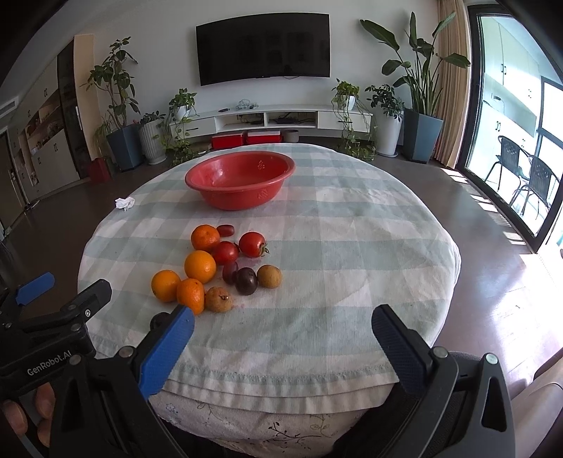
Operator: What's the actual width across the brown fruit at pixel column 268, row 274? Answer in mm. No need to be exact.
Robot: 28
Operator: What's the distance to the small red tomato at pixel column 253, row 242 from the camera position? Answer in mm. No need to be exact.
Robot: 264
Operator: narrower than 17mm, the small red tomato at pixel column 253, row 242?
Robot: no
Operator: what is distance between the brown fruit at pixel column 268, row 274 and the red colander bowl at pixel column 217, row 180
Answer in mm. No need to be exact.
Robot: 278
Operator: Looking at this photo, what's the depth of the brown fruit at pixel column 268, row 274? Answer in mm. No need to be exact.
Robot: 230
